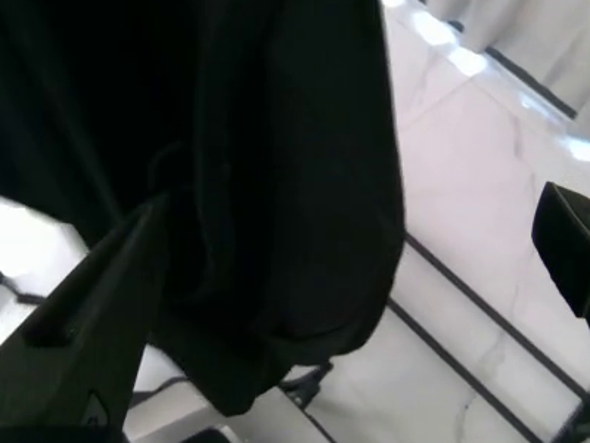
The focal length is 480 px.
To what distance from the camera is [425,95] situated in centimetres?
128.5

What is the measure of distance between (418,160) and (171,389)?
79.0 cm

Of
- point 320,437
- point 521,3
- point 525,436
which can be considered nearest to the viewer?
point 320,437

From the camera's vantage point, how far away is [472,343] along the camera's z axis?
990mm

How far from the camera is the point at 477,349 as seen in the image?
983 mm

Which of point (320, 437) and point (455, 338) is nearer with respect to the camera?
point (320, 437)

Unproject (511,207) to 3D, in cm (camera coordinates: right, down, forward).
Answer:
(52.6, -3.4, 113.3)

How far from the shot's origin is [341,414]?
0.931 metres

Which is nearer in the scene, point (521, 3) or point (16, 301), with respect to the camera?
point (16, 301)

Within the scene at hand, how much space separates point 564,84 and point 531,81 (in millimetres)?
88

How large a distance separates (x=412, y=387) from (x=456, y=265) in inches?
11.51

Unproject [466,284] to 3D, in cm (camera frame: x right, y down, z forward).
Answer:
(38.3, 13.9, 104.5)

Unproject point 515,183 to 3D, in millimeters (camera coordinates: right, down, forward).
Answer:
(552, -94, 1163)

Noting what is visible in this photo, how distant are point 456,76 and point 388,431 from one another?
0.949m

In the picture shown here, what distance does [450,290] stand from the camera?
1.040 meters

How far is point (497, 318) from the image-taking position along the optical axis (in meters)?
1.011

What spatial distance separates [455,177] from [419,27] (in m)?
0.526

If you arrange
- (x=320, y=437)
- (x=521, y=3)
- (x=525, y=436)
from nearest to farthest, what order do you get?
(x=320, y=437)
(x=525, y=436)
(x=521, y=3)

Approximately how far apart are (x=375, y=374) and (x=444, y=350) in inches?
6.11

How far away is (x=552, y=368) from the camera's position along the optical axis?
38.01 inches

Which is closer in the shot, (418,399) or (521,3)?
(418,399)

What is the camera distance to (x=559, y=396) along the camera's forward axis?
941 mm

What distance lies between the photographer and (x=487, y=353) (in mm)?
980
